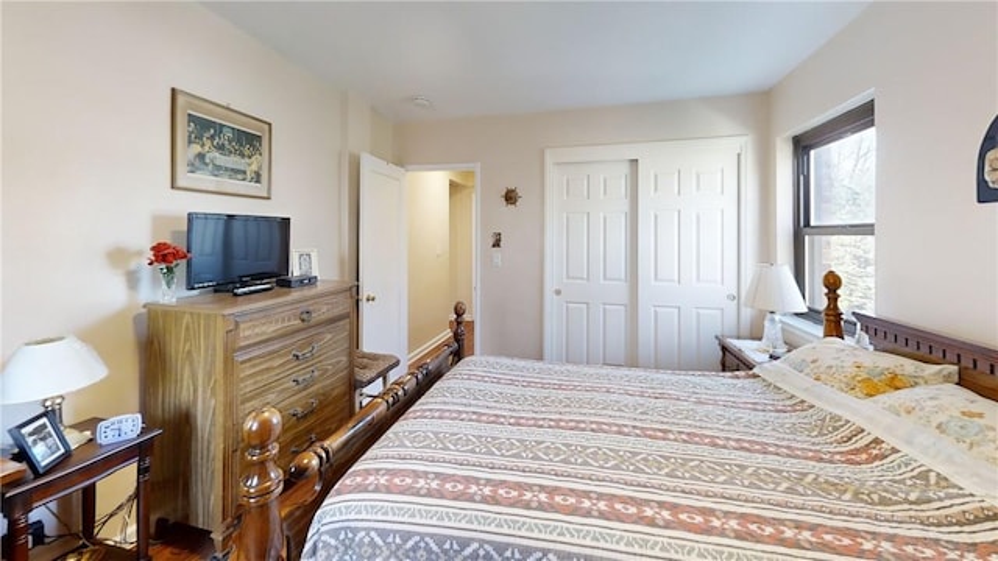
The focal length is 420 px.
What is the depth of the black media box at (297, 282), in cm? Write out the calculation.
Opposite edges: (276, 282), (318, 280)
True size across the view: about 23.8 cm
Apparent size = sqrt((318 - 276)^2 + (282 - 280)^2) = 42 px
Distance = focal length * true size / apparent size = 420 * 23.8 / 42 = 238.0 cm
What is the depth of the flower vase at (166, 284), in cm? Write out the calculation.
Opposite edges: (167, 266), (167, 303)
True size across the view: about 16.5 cm
Apparent size = 303 - 266 = 37 px
Distance = focal length * true size / apparent size = 420 * 16.5 / 37 = 187.3 cm
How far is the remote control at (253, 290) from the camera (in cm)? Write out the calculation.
Opposite edges: (232, 293), (275, 285)
True size across the view: about 22.0 cm
Apparent size = sqrt((275 - 232)^2 + (293 - 285)^2) = 44 px
Distance = focal length * true size / apparent size = 420 * 22.0 / 44 = 210.0 cm
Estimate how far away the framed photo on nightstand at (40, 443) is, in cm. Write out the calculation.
Opposite edges: (29, 418), (53, 467)
True size across the view: about 17.5 cm
Apparent size = sqrt((53 - 29)^2 + (467 - 418)^2) = 55 px
Distance = focal length * true size / apparent size = 420 * 17.5 / 55 = 133.6 cm
